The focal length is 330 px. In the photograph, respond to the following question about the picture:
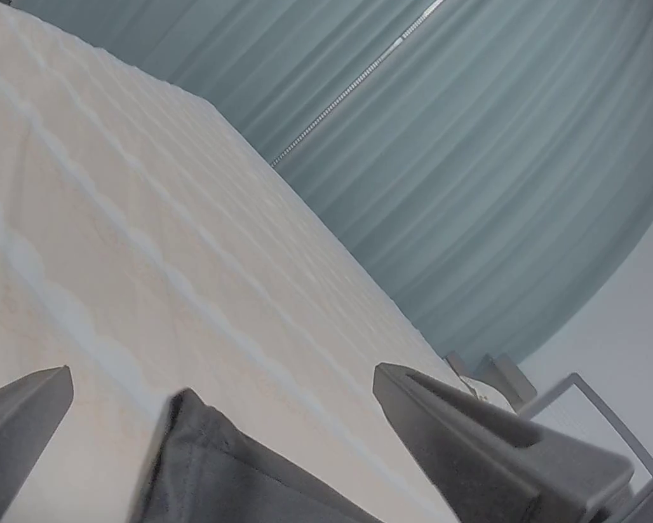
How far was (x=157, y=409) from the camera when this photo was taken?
0.349 ft

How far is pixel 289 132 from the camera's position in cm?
125.4

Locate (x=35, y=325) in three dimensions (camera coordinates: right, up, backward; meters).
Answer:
(-0.091, -0.025, -0.079)

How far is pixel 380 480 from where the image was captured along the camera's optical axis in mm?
221

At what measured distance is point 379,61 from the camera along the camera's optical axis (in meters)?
1.21

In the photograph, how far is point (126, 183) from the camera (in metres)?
0.19

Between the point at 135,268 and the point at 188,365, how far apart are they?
55mm

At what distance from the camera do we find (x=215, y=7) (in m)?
1.05

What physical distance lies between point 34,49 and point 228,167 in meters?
0.33

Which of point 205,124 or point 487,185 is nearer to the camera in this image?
point 205,124

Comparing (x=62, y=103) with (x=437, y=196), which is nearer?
(x=62, y=103)

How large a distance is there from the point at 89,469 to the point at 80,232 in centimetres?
10.4

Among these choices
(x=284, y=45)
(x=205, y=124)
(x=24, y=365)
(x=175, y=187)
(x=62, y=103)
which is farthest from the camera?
(x=284, y=45)

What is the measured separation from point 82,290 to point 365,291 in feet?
2.35

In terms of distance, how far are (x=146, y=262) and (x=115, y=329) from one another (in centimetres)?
5.5

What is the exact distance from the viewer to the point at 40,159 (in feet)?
0.40

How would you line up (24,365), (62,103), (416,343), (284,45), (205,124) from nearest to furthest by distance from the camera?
(24,365) < (62,103) < (205,124) < (416,343) < (284,45)

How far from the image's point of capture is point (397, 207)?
1.41 m

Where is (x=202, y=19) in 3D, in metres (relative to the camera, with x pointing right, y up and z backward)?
(-0.453, 0.995, -1.064)

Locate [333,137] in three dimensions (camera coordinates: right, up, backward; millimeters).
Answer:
(42, 487, -1283)

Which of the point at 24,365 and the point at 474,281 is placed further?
the point at 474,281

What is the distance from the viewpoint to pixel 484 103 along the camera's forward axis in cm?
131.2

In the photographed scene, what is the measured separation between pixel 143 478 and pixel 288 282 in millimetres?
263
